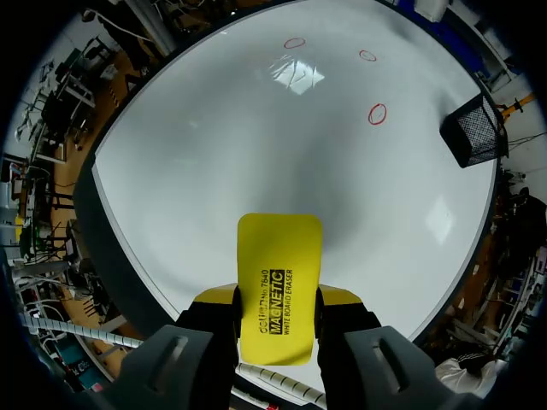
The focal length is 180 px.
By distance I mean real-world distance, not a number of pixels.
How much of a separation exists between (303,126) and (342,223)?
0.107 metres

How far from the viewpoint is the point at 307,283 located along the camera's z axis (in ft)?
0.294

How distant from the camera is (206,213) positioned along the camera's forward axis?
0.176m

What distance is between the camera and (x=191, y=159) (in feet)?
0.591

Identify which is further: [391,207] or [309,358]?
[391,207]

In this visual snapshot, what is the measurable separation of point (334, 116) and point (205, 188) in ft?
0.525

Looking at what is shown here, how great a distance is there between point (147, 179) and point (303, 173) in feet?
0.624

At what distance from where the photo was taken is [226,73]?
0.185 metres

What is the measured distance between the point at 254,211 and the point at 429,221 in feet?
0.681

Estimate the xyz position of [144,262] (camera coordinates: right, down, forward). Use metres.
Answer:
(-0.172, 0.069, 0.178)

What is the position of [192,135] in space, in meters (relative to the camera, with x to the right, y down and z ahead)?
(-0.099, -0.086, 0.182)

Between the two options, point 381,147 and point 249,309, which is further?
point 381,147

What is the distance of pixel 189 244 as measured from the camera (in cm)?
17.5

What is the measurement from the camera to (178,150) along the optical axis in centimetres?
18.2

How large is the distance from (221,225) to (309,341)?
0.133m

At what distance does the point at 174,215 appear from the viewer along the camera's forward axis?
17.8 centimetres

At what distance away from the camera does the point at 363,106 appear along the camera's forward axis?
0.567ft

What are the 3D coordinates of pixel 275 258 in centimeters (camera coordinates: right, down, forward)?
(-0.1, 2.6, 9.1)

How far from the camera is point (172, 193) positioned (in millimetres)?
179

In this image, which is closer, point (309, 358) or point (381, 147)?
point (309, 358)

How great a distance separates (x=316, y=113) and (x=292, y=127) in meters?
0.034
